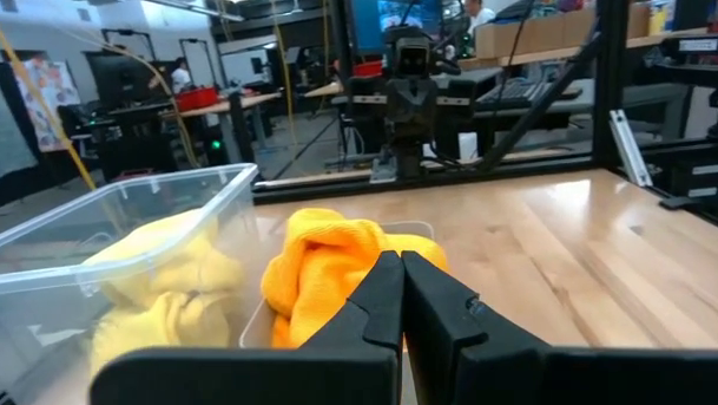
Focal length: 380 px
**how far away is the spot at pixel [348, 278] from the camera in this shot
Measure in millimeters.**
278

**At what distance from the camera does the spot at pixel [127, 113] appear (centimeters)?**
371

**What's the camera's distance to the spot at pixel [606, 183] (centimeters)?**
63

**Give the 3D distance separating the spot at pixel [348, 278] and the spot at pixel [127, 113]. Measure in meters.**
4.19

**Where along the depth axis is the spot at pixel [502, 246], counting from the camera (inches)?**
19

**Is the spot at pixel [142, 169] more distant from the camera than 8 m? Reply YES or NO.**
NO

